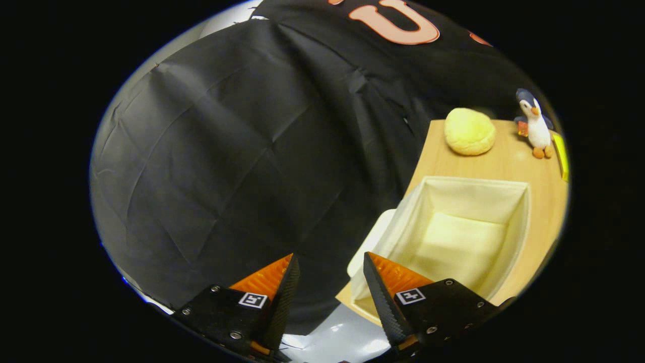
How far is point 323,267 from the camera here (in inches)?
31.91

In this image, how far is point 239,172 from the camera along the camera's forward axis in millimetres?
526

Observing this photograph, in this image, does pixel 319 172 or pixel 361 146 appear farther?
pixel 361 146

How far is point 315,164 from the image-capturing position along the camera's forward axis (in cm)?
70.5

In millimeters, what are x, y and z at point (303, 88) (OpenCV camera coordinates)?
(-112, -512, 609)

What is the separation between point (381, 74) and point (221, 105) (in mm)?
775

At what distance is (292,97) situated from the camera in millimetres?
593

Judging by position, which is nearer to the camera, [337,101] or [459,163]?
[459,163]

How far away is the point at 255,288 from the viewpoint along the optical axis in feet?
0.26

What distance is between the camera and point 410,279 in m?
0.09

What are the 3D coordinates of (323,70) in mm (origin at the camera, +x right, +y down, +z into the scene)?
(-23, -659, 615)

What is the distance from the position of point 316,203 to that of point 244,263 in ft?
1.44

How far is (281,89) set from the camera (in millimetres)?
557

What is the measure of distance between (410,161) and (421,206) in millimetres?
852

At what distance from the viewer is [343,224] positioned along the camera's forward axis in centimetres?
86.2

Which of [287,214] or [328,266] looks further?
[328,266]

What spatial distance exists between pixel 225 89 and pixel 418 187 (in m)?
0.72
